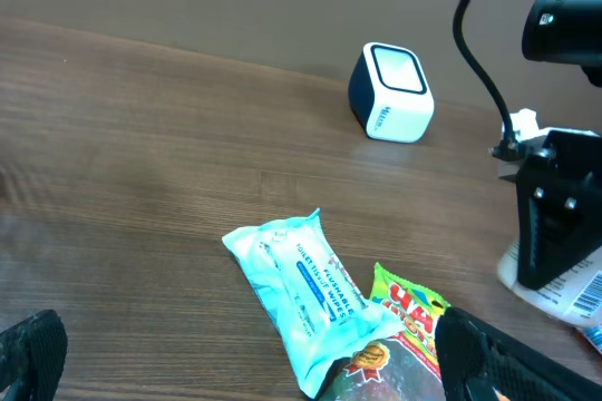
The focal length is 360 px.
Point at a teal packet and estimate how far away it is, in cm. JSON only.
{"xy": [327, 321], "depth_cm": 22.1}
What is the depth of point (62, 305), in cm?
23.5
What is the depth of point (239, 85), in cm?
52.3
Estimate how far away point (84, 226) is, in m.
0.285
